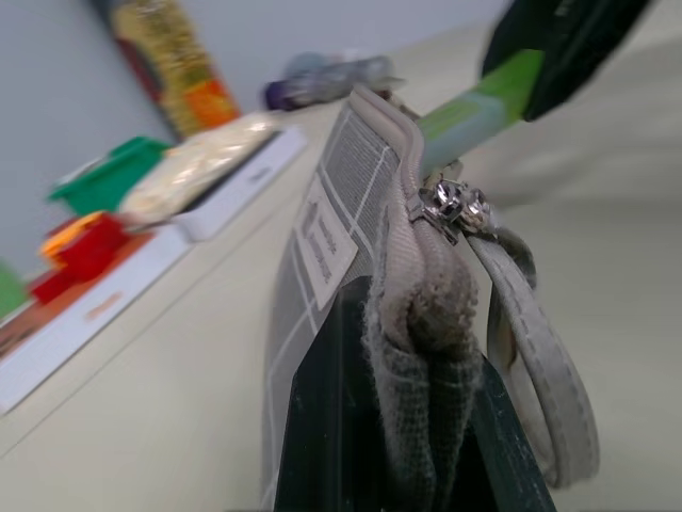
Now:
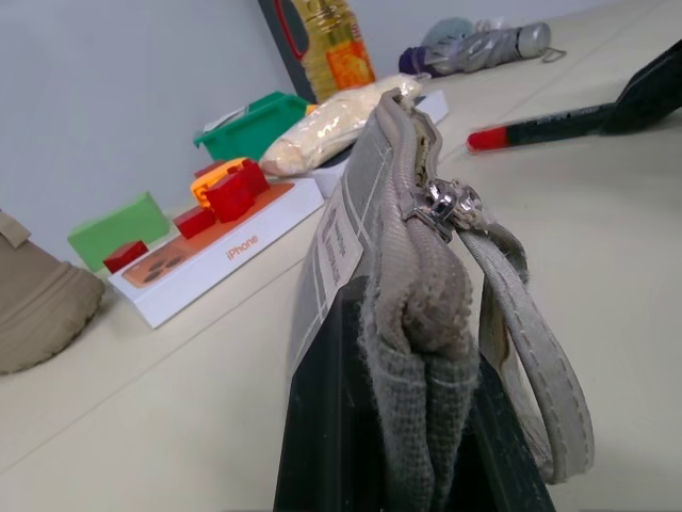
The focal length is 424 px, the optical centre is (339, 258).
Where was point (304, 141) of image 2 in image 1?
[164, 187]
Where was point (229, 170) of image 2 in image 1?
[84, 226]
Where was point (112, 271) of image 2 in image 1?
out of view
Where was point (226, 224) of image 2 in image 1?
[84, 283]
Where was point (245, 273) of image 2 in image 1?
[110, 333]
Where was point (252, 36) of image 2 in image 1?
[109, 79]
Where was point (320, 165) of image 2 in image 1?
[182, 210]
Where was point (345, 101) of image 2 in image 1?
[200, 145]
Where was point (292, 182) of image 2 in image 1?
[154, 231]
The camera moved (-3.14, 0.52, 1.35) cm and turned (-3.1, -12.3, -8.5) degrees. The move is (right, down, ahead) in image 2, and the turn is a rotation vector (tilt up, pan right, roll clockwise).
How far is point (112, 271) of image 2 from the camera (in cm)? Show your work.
Match in image 1: out of view, so can't triangulate
Estimated depth ≈ 40.1 cm
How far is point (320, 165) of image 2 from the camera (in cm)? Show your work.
Match in image 1: (182, 210)
Lens distortion: small
Without the rotation = (182, 210) rotated by (3.1, 12.3, 8.5) degrees = (288, 174)
Shift in x = 288 - 320 = -32 px
Pixels from centre = 288 - 339 = -51 px
Depth = (focal length × move right - pixels from centre × move ahead) / shift = (424 × (-3.14) - (-51) × 1.35) / (-32) = (-1331.36 - (-68.85)) / (-32) = -1262.51 / (-32) = 39.5 cm
